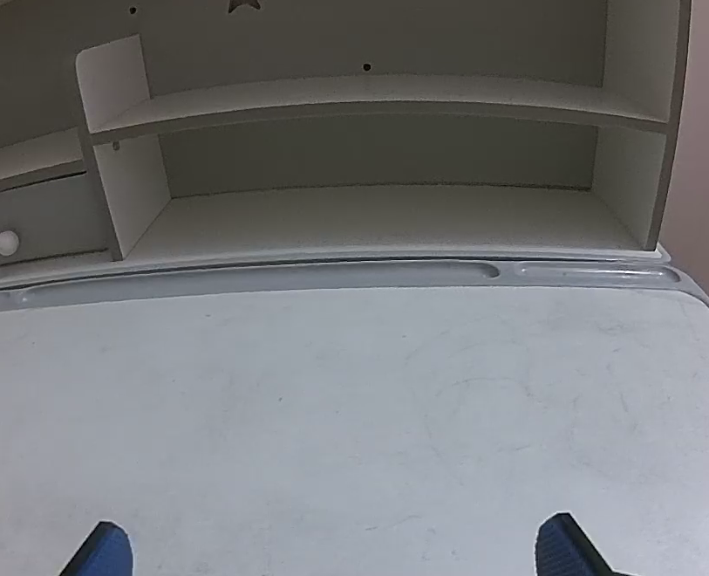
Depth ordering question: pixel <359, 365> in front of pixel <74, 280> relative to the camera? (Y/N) Y
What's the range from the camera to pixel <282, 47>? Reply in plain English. I'd say 50.2 centimeters.
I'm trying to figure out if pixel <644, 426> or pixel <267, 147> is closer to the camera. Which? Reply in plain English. Pixel <644, 426>.
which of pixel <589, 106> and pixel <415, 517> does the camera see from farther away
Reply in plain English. Pixel <589, 106> is more distant.
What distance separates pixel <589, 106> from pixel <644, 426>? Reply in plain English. approx 26.7 centimeters
